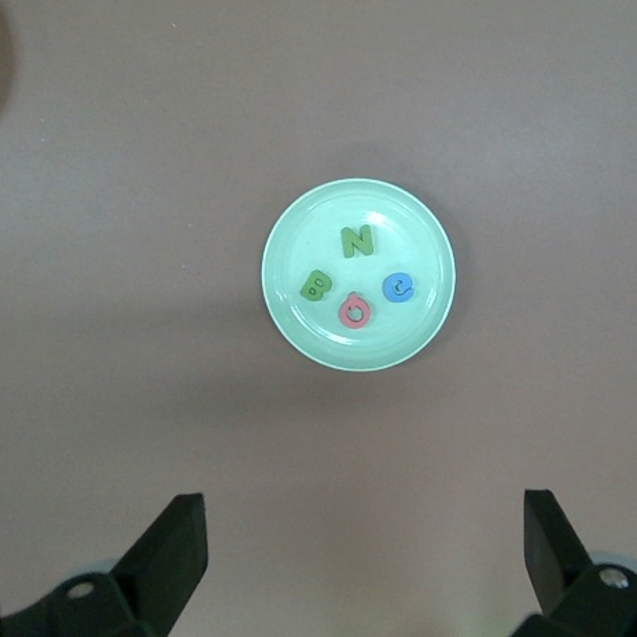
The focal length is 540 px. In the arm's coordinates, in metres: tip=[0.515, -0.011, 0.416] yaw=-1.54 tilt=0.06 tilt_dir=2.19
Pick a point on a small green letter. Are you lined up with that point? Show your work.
Small green letter: pixel (351, 240)
Spot straight below the gripper: (404, 303)
Gap right in the picture ~ -0.054 m
Gap up in the picture ~ 0.067 m
Picture right, in the arm's axes = (cos(yaw), sin(yaw)) = (cos(-1.54), sin(-1.54)) = (0.031, -1.000)
Picture up, in the arm's axes = (-sin(yaw), cos(yaw)) = (1.000, 0.031)
Move = gap right * picture right + gap up * picture up = -0.054 * (0.031, -1.000) + 0.067 * (1.000, 0.031) = (0.065, 0.056) m
Goal = tip + move = (0.515, -0.011) + (0.065, 0.056) = (0.580, 0.045) m
Length of the move = sqrt(0.065**2 + 0.056**2) = 0.086 m
Lined up (within 0.02 m)? 0.086 >= 0.02, so no
